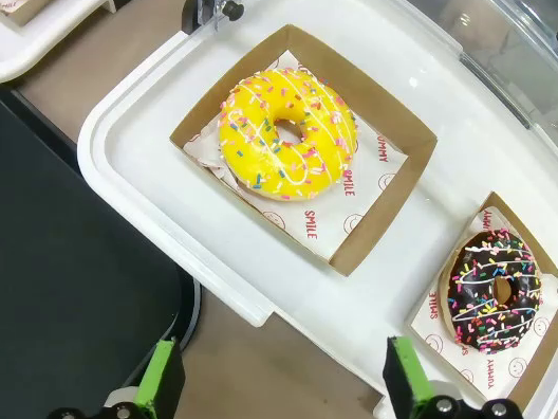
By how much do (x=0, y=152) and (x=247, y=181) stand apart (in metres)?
0.199

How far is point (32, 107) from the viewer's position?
0.243 m

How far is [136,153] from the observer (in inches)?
9.68

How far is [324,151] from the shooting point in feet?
0.779

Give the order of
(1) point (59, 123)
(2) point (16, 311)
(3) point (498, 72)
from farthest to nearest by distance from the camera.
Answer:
(3) point (498, 72), (1) point (59, 123), (2) point (16, 311)

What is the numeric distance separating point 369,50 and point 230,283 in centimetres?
22.7

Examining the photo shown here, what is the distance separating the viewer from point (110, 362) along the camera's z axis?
0.728ft

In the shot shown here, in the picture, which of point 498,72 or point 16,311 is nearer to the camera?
point 16,311

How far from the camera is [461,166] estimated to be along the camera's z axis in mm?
299

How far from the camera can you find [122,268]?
23.7cm

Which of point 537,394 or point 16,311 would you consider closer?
point 16,311

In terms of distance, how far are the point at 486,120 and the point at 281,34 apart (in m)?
0.205

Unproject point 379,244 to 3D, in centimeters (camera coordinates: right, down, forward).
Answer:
(7.4, 2.5, 27.1)

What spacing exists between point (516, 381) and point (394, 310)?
138 millimetres

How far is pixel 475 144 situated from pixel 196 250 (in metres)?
0.253

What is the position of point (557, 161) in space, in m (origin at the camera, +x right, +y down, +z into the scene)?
(0.281, -0.052, 0.311)

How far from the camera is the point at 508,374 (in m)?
0.260

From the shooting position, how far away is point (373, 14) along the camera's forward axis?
12.49 inches

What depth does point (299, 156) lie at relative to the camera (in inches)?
9.20

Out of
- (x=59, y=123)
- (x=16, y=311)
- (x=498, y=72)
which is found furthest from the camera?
(x=498, y=72)

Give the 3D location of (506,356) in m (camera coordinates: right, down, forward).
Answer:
(0.193, 0.120, 0.265)

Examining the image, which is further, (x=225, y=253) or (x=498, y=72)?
(x=498, y=72)

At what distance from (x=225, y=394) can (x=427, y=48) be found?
33.5cm
